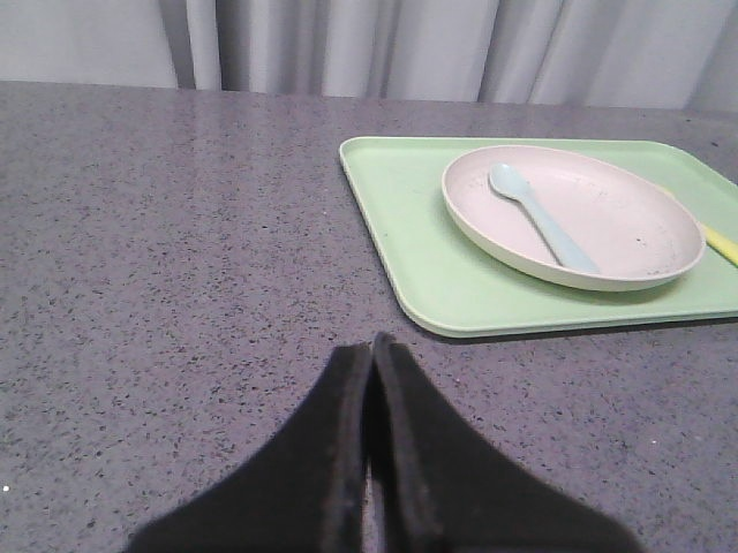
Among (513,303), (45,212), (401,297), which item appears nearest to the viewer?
(401,297)

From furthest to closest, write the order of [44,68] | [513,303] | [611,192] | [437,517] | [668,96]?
1. [668,96]
2. [44,68]
3. [611,192]
4. [513,303]
5. [437,517]

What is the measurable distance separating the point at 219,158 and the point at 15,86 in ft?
0.789

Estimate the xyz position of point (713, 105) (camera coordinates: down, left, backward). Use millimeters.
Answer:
(-202, -477, -792)

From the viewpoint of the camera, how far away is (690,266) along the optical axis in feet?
1.252

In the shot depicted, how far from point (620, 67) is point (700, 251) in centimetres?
42.0

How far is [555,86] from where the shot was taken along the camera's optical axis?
28.48 inches

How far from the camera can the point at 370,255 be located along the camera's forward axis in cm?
40.2

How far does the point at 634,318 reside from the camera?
0.356 metres

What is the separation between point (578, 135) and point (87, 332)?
1.788 feet

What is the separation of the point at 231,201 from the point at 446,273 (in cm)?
17.7

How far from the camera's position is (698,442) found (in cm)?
29.9

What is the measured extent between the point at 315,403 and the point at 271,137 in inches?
18.74

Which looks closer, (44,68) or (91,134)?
(91,134)

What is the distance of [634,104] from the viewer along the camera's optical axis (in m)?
0.768

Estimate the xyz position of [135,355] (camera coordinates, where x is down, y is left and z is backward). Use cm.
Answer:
(5.5, 12.4, -30.1)

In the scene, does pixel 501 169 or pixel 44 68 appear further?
pixel 44 68

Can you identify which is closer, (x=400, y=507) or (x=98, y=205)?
(x=400, y=507)

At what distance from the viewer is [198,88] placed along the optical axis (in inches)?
24.57

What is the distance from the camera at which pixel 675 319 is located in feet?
1.217

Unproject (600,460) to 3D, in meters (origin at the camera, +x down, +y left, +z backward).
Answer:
(0.104, -0.114, -0.283)

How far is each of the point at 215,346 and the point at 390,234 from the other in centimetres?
16.3

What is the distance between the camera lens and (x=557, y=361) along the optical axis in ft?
1.107
